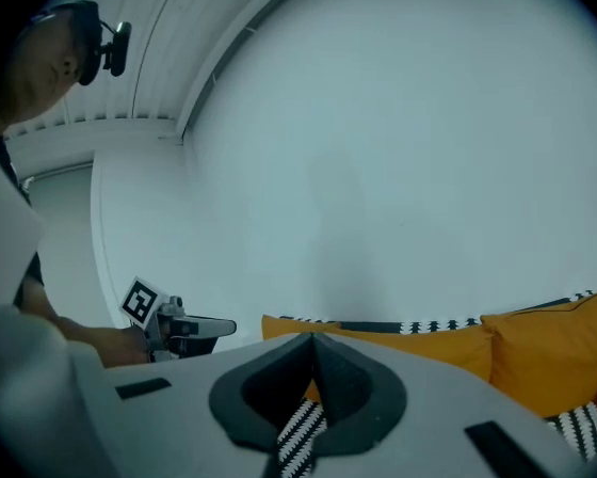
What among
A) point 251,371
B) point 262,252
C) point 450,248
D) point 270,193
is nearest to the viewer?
point 251,371

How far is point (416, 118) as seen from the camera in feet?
1.21

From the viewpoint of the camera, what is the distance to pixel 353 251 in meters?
0.60

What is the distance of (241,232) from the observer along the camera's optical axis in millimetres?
1099

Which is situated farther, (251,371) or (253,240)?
(253,240)

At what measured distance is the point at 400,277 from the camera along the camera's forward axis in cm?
48.8

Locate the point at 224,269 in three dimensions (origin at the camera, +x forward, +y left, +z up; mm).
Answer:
(1414, 688, -272)

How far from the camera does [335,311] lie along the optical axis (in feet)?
2.28

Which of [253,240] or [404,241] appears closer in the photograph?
[404,241]

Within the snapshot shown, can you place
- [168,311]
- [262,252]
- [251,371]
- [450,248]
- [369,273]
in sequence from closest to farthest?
[251,371] < [168,311] < [450,248] < [369,273] < [262,252]

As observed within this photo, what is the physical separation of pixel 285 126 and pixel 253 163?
0.984 ft

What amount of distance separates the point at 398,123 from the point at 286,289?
0.92m

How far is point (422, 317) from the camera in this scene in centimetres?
43.9

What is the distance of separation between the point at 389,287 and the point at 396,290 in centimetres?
2.6

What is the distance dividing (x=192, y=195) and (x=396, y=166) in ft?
5.99

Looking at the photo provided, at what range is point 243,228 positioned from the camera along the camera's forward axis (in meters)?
1.08

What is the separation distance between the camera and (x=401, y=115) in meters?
0.40

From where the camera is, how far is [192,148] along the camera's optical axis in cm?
152.9

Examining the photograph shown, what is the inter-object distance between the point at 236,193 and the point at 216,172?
0.38 meters

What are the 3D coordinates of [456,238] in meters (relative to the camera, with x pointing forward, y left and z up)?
(0.353, -0.471, 0.011)

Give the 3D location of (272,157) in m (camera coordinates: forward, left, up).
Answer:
(0.805, 0.141, 0.429)

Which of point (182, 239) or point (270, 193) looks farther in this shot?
point (182, 239)

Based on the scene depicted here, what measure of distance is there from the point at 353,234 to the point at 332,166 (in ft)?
0.91
